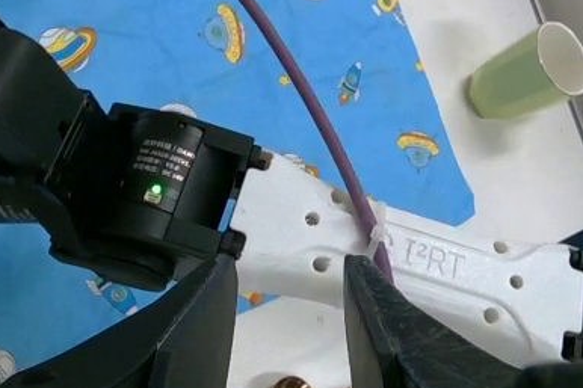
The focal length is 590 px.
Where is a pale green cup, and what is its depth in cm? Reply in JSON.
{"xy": [544, 68], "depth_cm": 58.5}
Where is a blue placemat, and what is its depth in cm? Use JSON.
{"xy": [135, 20], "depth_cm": 49.5}
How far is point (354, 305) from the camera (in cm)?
12.1
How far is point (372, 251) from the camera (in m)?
0.272
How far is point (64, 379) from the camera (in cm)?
7.2
